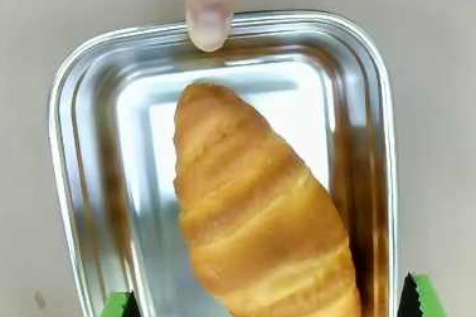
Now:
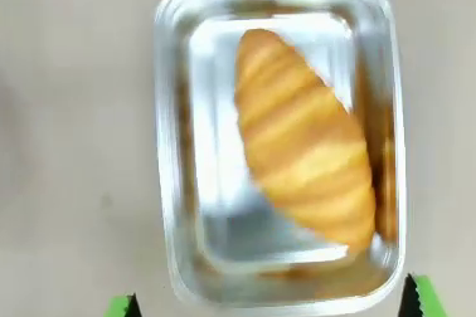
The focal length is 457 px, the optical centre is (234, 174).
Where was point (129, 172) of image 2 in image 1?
[60, 265]
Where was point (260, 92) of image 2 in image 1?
[205, 182]
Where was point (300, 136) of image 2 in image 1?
[259, 248]
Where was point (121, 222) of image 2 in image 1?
out of view
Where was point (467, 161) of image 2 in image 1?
out of view
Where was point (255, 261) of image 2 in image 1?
out of view
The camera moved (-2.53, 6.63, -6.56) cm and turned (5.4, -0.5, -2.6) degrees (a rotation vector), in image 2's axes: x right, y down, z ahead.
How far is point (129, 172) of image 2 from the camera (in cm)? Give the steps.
Match in image 1: (60, 265)
Lens distortion: too large to triangulate
Depth by eye ≈ 28.9 cm
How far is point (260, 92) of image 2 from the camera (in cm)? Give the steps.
Match in image 1: (205, 182)
Lens distortion: small
Without the rotation = (205, 182) rotated by (-5.4, 0.5, 2.6) degrees = (208, 224)
Shift in y = 224 - 92 = 132 px
Pixels from centre = 224 - 174 = 50 px
Depth = (focal length · move down - pixels from centre · move ahead) / shift = (457 · 6.63 - 50 · (-6.56)) / 132 = (3029.91 - (-328)) / 132 = 3357.91 / 132 = 25.4 cm
